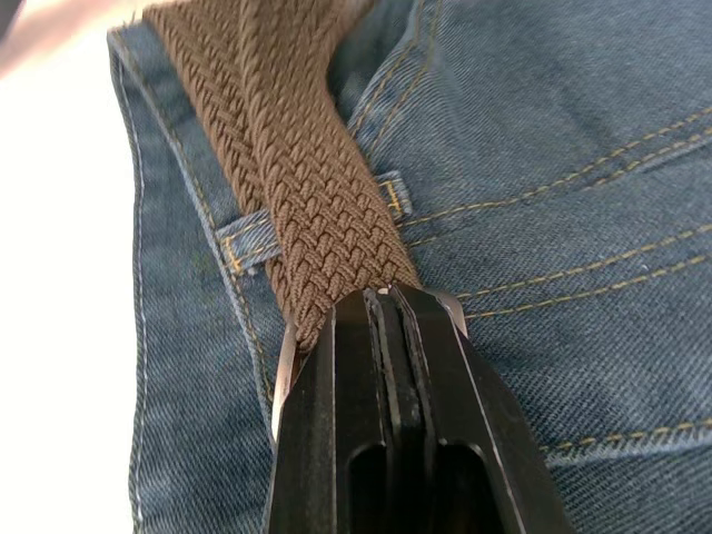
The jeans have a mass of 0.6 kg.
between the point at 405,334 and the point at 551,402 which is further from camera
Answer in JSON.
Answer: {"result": "point at 551,402"}
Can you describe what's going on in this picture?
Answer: A black gripper is reaching in over a pair of blue jeans, with its tips at a brown braided belt. The belt passes through a denim loop, and the jeans lie on a bright white surface.
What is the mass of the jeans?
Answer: 0.6 kg
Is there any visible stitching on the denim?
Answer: Yes, there are lines of yellowish stitching on the denim.
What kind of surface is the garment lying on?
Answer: A bright white surface.
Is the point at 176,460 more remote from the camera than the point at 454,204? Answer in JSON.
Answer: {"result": false}
